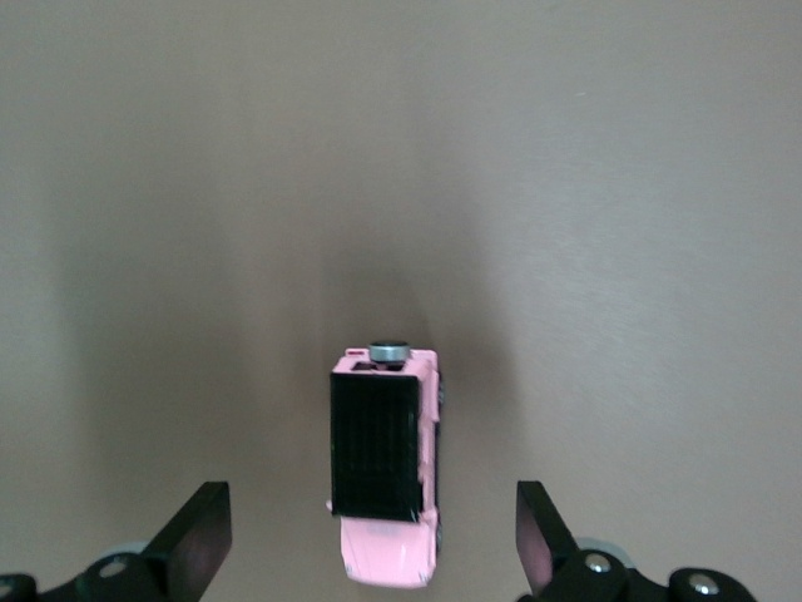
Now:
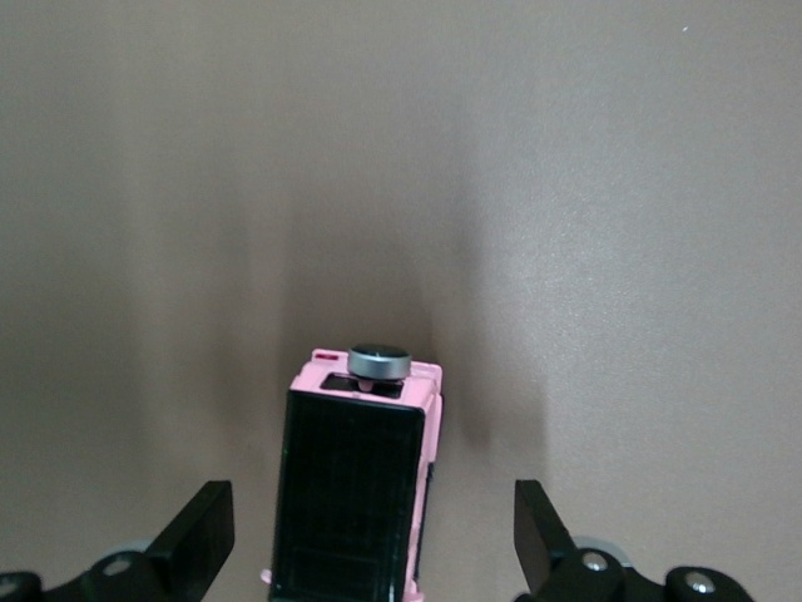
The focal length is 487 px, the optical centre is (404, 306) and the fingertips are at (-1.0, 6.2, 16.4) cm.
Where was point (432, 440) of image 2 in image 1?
[432, 403]
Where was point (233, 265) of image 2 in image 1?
[287, 292]
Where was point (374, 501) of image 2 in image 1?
[393, 440]
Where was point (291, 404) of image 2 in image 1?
[333, 382]
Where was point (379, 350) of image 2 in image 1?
[388, 342]
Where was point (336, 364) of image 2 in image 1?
[362, 356]
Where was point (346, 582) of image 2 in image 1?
[381, 497]
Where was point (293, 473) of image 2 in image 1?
[339, 428]
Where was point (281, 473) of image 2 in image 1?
[331, 429]
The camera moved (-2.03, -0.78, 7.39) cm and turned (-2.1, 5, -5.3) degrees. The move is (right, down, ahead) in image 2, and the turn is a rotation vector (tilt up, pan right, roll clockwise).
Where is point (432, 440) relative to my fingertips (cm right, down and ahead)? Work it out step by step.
Match in image 1: (432, 403)
Lens distortion: small
With the camera's turn undone = (432, 403) rotated by (2.1, -5, 5.3) degrees = (381, 385)
Shift in y = 385 − 440 = -55 px
Pixels from centre = 385 − 306 = 79 px
Depth = (focal length × move down − pixels from centre × move ahead) ÷ shift = (487 × (-0.78) − 79 × 7.39) ÷ (-55) = (-379.86 − 583.81) ÷ (-55) = -963.67 ÷ (-55) = 17.5 cm
Right of the camera = (x − centre x) × depth ÷ focal length = (432 − 404) × 17.5 ÷ 487 = 1.0 cm
Down from the camera = (y − centre y) × depth ÷ focal length = (440 − 306) × 17.5 ÷ 487 = 4.8 cm
From the fingertips = (right, down, depth) − fingertips = (1.0, 4.8, 17.5) − (-1.0, 6.2, 16.4) = (2.0, -1.4, 1.1) cm
Would closing now pinch that exact spot? maybe
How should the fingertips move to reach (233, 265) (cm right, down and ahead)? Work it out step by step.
Match in image 1: (287, 292)
Lens distortion: small
With the camera's turn undone = (287, 292) rotated by (2.1, -5, 5.3) degrees = (243, 260)
Shift in x = 243 − 233 = 10 px
Pixels from centre = 243 − 404 = -161 px
Depth = (focal length × move right − pixels from centre × move ahead) ÷ shift = (487 × (-2.03) − (-161) × 7.39) ÷ 10 = (-988.61 − (-1189.79)) ÷ 10 = 201.18 ÷ 10 = 20.1 cm
Right of the camera = (x − centre x) × depth ÷ focal length = (233 − 404) × 20.1 ÷ 487 = -7.1 cm
Down from the camera = (y − centre y) × depth ÷ focal length = (265 − 306) × 20.1 ÷ 487 = -1.7 cm
From the fingertips = (right, down, depth) − fingertips = (-7.1, -1.7, 20.1) − (-1.0, 6.2, 16.4) = (-6.1, -7.9, 3.7) cm
Would closing now pinch that exact spot? no
